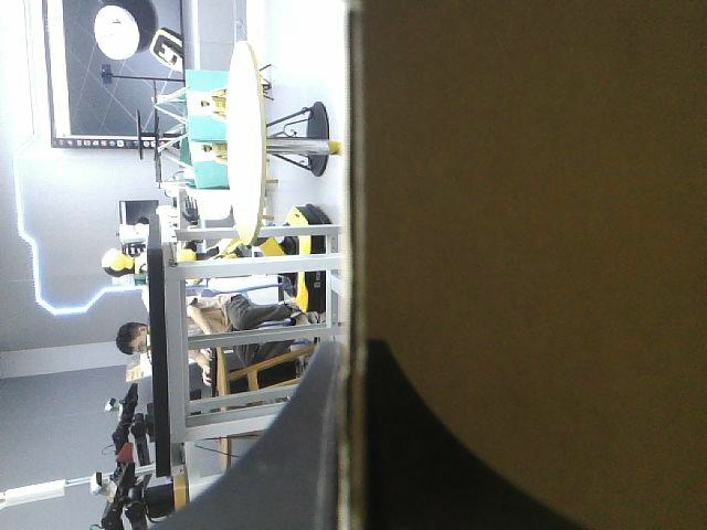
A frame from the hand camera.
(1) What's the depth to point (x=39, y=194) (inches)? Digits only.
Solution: 160.2
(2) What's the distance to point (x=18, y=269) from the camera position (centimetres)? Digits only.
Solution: 413.1
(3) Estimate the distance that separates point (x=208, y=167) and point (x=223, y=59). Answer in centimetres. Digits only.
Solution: 160.1
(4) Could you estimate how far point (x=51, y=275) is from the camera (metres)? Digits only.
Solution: 4.172
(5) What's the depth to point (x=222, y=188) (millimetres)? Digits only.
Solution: 2923
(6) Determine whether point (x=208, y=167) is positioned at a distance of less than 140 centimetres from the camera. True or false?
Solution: false
